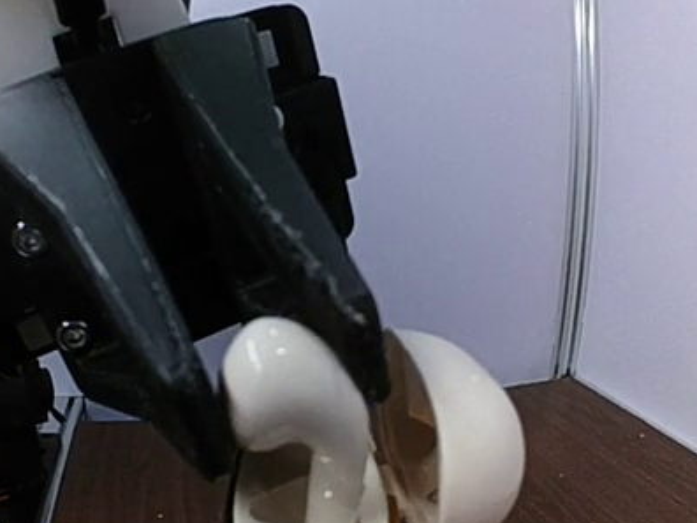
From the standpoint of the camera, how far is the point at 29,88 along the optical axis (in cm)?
9.2

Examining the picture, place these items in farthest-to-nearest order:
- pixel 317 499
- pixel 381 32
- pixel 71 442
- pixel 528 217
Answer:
1. pixel 528 217
2. pixel 381 32
3. pixel 71 442
4. pixel 317 499

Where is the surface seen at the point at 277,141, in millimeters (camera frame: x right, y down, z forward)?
(-10, -17, 82)

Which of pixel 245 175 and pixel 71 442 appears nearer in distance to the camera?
pixel 245 175

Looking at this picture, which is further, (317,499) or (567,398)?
(567,398)

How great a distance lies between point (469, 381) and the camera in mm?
78

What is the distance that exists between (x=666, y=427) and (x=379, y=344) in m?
0.804

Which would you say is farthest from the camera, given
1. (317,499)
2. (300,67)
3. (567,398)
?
(567,398)

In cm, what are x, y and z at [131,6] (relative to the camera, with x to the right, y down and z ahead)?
(-4.8, -5.7, 11.8)

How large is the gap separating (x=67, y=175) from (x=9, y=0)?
2.42 inches

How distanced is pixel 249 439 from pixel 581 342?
0.933m

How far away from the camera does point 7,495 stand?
0.470 m

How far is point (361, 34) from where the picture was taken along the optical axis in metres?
0.732

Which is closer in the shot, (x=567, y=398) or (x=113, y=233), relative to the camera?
(x=113, y=233)

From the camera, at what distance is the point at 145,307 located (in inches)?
2.42

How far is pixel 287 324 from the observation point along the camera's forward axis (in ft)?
0.207

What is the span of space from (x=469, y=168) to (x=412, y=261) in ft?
0.498

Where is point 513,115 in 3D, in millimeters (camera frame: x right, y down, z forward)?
(238, -207, 820)

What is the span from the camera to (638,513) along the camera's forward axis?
511 mm

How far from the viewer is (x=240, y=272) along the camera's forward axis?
0.121 metres

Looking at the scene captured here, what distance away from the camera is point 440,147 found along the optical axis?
796 mm

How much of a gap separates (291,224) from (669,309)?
30.72 inches

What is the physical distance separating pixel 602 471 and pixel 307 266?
25.53 inches
